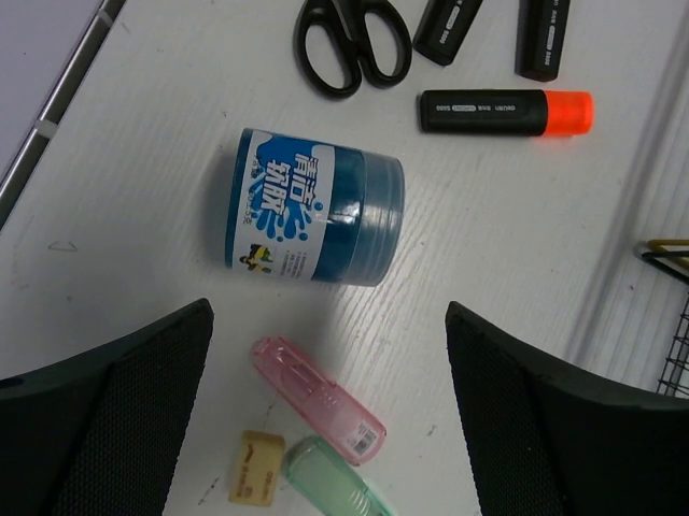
Can u tell how long the pink stick @ (318, 401) is
approx. 8.6 centimetres

How wide is the pink stick @ (318, 401), for grasping purposes?
approx. 2.3 centimetres

Between the green stick @ (335, 477) and the round blue jar, which is further from where the shot was taken?
the green stick

Compute the depth of the small tan eraser in camera coordinates.
approx. 21.1 centimetres

From this vantage point, how far off is the racks?
approx. 26.6 centimetres

